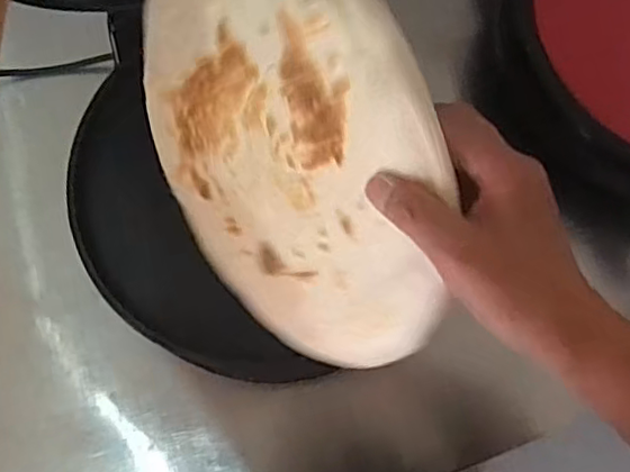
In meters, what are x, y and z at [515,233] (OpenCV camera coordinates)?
(0.092, -0.002, 0.314)

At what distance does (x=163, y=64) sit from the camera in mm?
481

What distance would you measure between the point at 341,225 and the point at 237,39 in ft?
0.42

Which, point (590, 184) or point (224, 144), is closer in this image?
point (224, 144)

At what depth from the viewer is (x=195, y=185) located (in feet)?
1.72

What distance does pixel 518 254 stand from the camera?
308 millimetres

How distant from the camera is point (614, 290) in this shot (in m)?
0.73

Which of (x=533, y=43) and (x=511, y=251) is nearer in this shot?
(x=511, y=251)

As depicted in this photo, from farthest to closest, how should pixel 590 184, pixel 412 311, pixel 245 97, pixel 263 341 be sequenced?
pixel 590 184
pixel 263 341
pixel 245 97
pixel 412 311

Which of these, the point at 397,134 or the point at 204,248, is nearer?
the point at 397,134

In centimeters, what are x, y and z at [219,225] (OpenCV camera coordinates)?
(-7.4, -0.9, 51.7)

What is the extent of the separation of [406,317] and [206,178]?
7.84 inches

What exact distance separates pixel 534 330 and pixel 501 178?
0.239ft

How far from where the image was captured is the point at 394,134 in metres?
0.33

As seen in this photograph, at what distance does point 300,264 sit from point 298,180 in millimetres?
67

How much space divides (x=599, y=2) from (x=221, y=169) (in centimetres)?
45.3

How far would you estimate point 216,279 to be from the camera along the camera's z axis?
1.807ft

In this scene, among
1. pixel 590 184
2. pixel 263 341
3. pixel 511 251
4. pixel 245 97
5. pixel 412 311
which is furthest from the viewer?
pixel 590 184

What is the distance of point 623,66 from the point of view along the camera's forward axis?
0.68 m

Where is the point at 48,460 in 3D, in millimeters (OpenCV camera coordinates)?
(-219, 183, 564)

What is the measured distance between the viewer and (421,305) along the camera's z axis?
14.80 inches

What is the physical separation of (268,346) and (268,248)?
8.9 centimetres

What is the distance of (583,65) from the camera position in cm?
73.0
